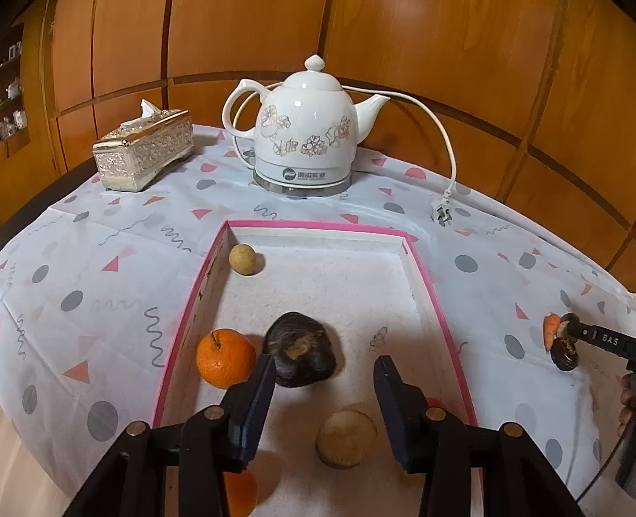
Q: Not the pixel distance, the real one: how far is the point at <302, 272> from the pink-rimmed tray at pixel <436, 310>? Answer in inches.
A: around 5 inches
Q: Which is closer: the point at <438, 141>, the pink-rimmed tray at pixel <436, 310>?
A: the pink-rimmed tray at pixel <436, 310>
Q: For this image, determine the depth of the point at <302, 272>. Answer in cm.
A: around 25 centimetres
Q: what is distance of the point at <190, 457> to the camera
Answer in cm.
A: around 5 centimetres
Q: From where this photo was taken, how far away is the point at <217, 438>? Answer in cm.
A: around 6 centimetres
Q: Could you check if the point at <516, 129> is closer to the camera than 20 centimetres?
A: no
